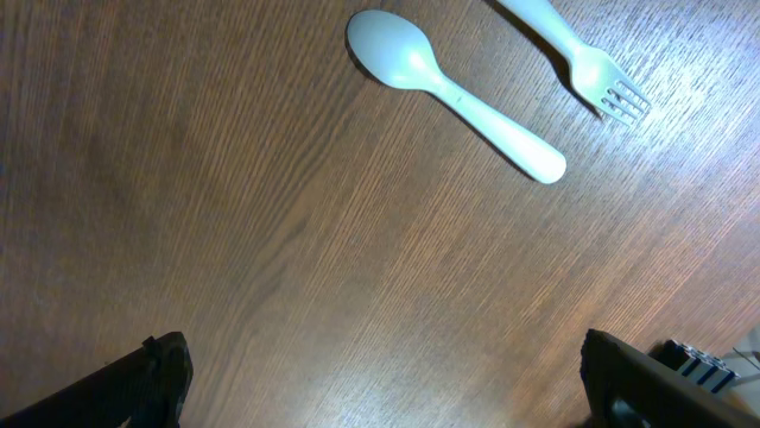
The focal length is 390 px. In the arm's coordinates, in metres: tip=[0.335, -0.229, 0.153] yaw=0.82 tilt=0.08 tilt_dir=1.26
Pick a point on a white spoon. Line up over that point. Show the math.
White spoon: pixel (392, 48)
Where the gripper would land: (358, 169)
Error right in the image ~ 0.019 m
Error up in the image ~ 0.071 m
Image right, in the arm's axes = (cos(yaw), sin(yaw)) = (cos(0.82), sin(0.82)) = (0.682, 0.731)
Image up, in the arm's axes = (-sin(yaw), cos(yaw)) = (-0.731, 0.682)
Move = error right * image right + error up * image up = 0.019 * (0.682, 0.731) + 0.071 * (-0.731, 0.682) = (-0.039, 0.062) m
Target = tip + move = (0.335, -0.229) + (-0.039, 0.062) = (0.296, -0.167) m
Distance to move = sqrt((-0.039)**2 + 0.062**2) = 0.073 m
Lined up before the move (within 0.02 m)? 0.073 >= 0.02, so no
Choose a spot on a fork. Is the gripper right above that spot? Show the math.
Fork: pixel (600, 82)
Where the gripper would land: (358, 169)
Error right in the image ~ 0.143 m
Error up in the image ~ 0.053 m
Image right, in the arm's axes = (cos(yaw), sin(yaw)) = (cos(0.82), sin(0.82)) = (0.682, 0.731)
Image up, in the arm's axes = (-sin(yaw), cos(yaw)) = (-0.731, 0.682)
Move = error right * image right + error up * image up = 0.143 * (0.682, 0.731) + 0.053 * (-0.731, 0.682) = (0.059, 0.141) m
Target = tip + move = (0.335, -0.229) + (0.059, 0.141) = (0.394, -0.088) m
Distance to move = sqrt(0.059**2 + 0.141**2) = 0.153 m
Lined up (within 0.02 m)? 0.153 >= 0.02, so no
